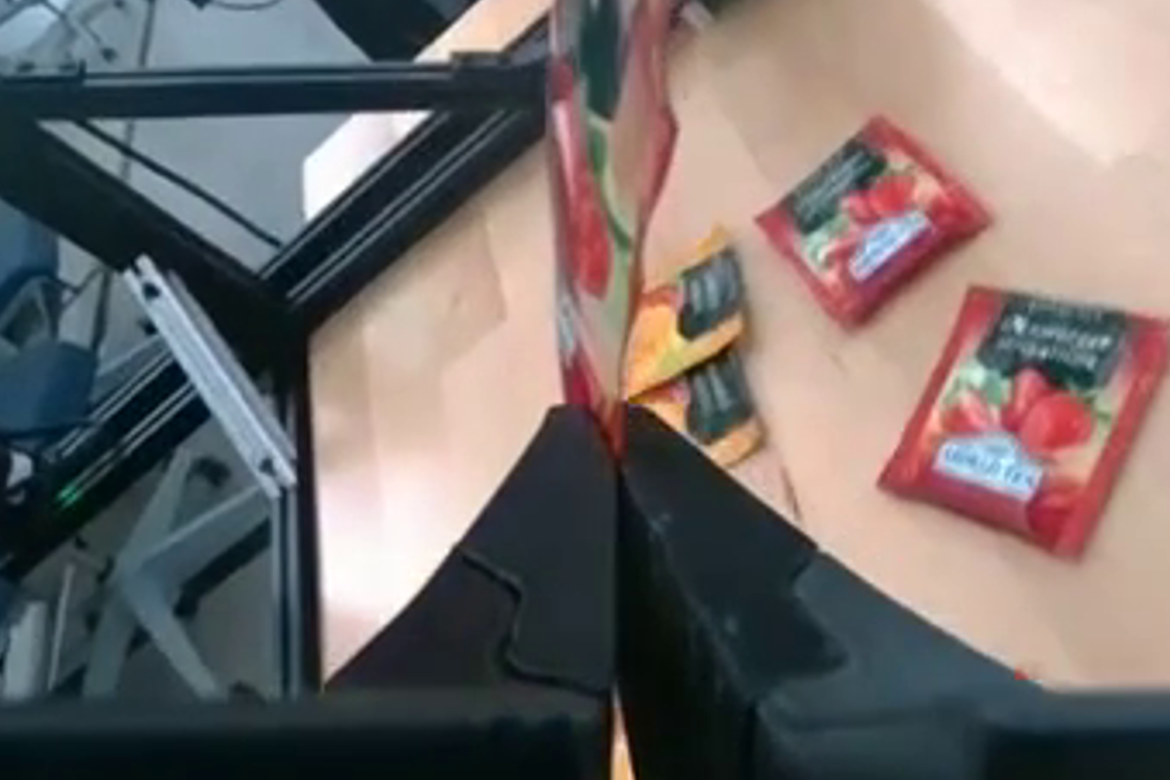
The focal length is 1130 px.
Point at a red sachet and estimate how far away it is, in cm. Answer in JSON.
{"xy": [1019, 433], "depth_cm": 33.5}
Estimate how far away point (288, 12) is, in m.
2.347
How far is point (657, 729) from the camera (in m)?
0.085
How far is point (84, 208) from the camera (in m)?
0.603
